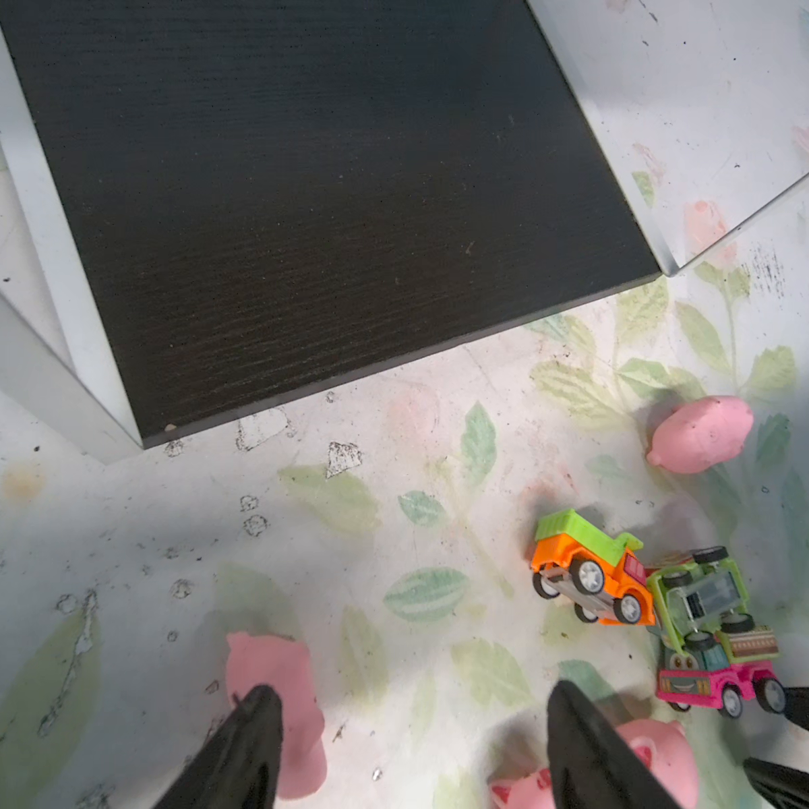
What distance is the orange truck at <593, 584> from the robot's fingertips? 10.7 cm.
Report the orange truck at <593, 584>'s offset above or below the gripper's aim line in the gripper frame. Down by 4.0 cm.
